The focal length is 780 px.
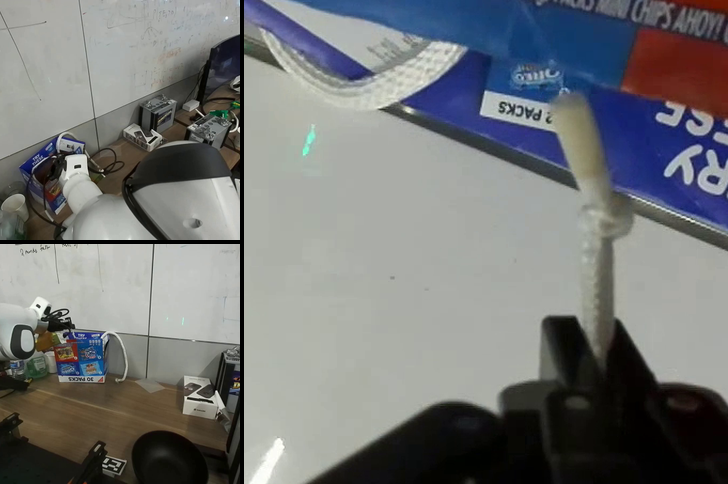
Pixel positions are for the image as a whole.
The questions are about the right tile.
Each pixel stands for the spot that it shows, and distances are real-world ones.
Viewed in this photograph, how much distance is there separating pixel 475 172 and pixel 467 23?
184 mm

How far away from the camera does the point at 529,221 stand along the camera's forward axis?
37.2cm

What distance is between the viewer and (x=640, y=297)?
1.236 feet

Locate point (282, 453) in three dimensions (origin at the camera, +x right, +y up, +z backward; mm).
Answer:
(-98, -103, -372)

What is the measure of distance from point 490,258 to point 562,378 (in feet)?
0.760

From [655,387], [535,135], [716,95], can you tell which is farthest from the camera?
[535,135]

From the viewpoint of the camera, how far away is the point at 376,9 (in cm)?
18.8

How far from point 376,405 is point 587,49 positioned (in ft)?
0.793

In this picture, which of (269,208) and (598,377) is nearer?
(598,377)

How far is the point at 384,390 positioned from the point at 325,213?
9.0 cm

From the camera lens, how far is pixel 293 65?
13.84 inches

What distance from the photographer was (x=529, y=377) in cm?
37.6

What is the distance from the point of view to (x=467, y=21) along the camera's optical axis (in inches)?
7.31

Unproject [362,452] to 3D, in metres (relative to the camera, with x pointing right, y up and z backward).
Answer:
(-0.018, -0.030, -0.112)

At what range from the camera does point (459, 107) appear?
1.150 feet

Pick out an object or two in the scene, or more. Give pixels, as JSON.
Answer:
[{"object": "strings", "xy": [599, 275]}]

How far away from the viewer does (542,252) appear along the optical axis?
0.373m

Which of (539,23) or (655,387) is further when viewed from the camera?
(539,23)
